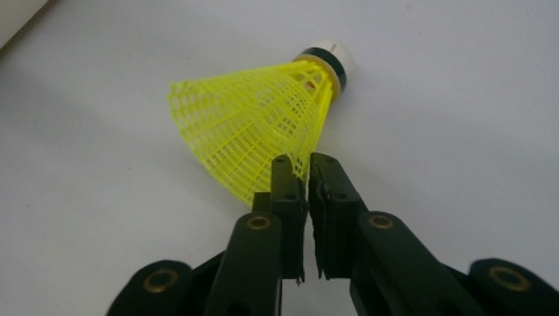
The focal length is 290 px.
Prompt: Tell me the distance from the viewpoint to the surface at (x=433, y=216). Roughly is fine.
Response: 13 cm.

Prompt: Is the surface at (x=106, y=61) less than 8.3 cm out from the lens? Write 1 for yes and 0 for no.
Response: 0

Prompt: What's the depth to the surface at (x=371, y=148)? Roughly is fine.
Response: 14 cm.

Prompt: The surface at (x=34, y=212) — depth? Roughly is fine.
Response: 13 cm.

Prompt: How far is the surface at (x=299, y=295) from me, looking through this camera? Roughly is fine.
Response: 12 cm.

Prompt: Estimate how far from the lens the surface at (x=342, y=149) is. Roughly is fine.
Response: 14 cm.

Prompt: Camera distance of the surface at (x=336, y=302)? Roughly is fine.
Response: 12 cm.

